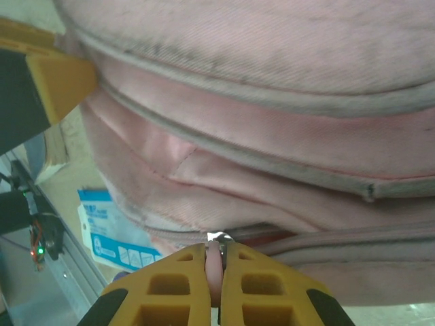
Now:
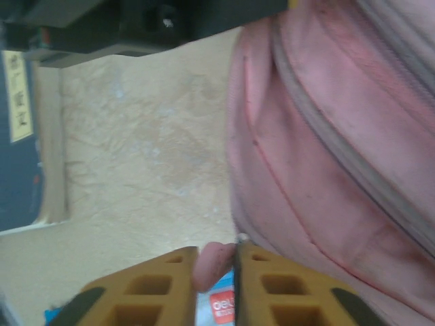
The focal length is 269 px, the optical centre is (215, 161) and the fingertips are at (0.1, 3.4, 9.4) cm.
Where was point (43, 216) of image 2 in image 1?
[49, 160]
